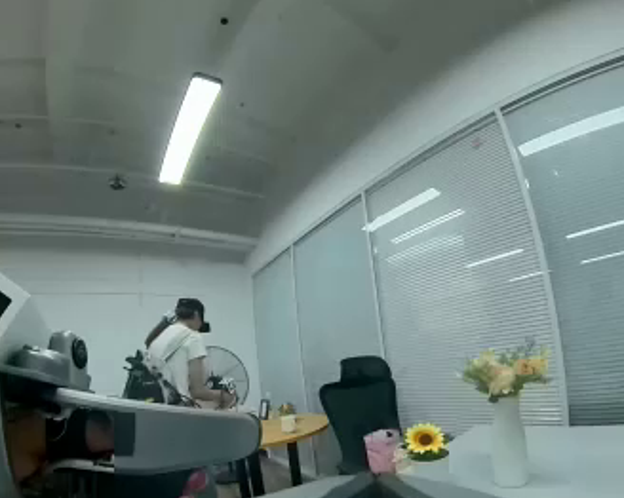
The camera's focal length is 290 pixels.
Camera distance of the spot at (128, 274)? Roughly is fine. It's about 292 centimeters away.
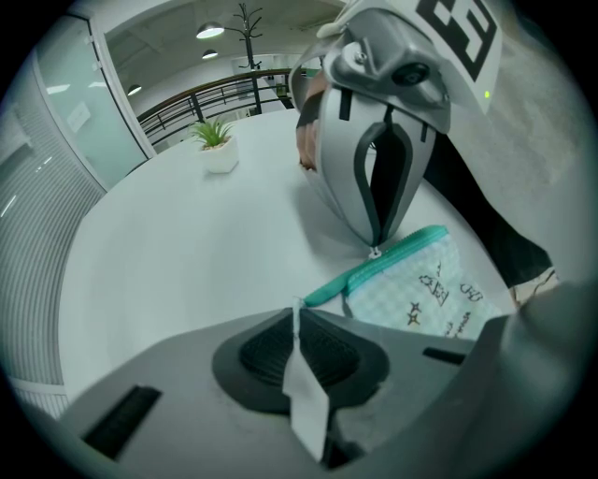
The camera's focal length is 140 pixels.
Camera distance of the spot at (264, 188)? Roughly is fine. It's about 18 centimeters away.
